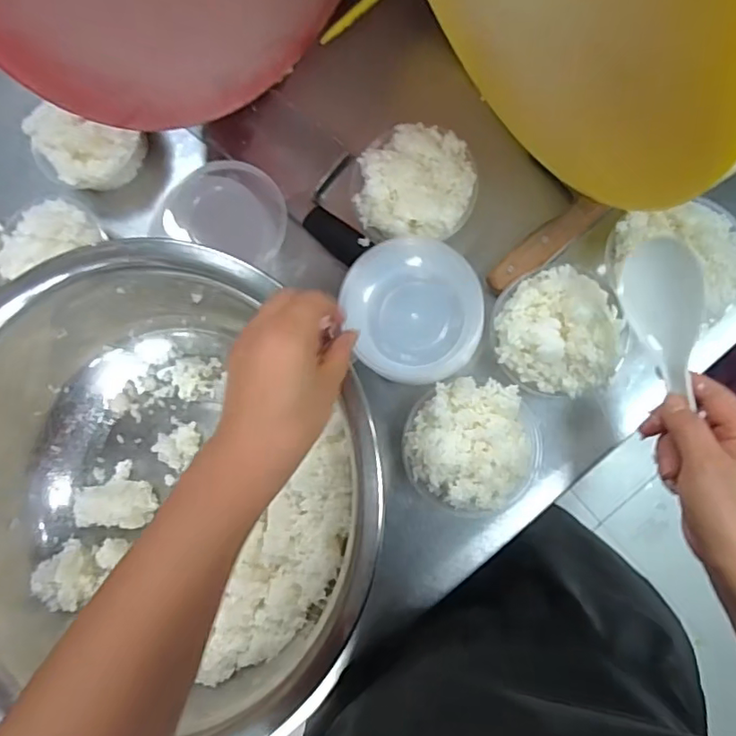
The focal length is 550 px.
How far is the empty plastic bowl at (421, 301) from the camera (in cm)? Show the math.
Edge pixels: (339, 304), (485, 304)
Physical size: about 12.6 cm
Apparent size = 485 - 339 = 146 px
Depth = focal length * physical size / apparent size = 550 * 12.6 / 146 = 47.5 cm
